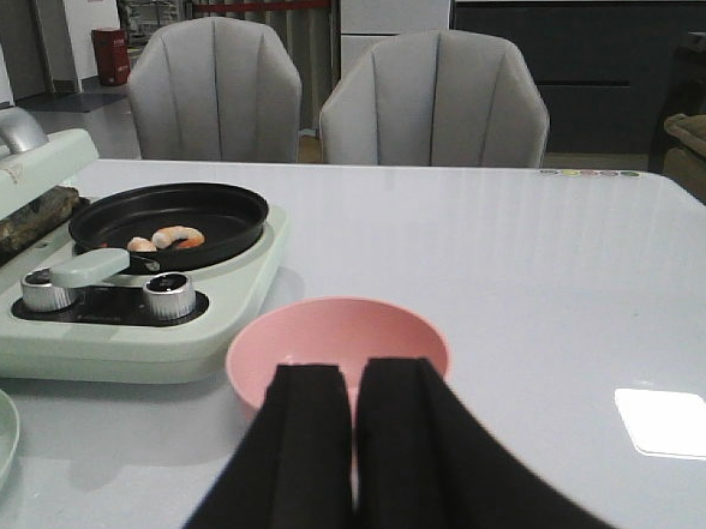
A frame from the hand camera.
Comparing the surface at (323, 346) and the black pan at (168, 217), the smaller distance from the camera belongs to the surface at (323, 346).
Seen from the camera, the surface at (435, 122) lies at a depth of 130.2 cm.
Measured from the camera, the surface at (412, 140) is 131.3 cm away.
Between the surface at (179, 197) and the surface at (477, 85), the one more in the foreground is the surface at (179, 197).
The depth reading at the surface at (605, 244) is 63.7 cm.
